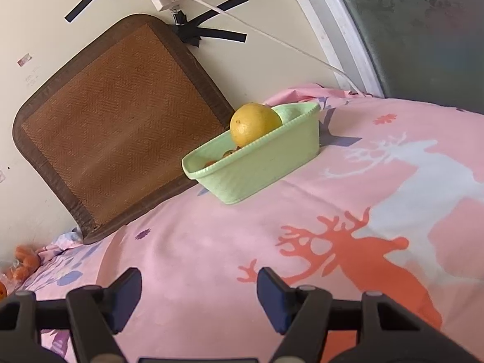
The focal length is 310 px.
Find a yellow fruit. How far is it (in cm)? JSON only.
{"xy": [255, 124], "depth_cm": 34.1}
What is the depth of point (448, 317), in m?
0.105
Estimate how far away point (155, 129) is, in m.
0.564
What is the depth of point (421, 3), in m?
0.267
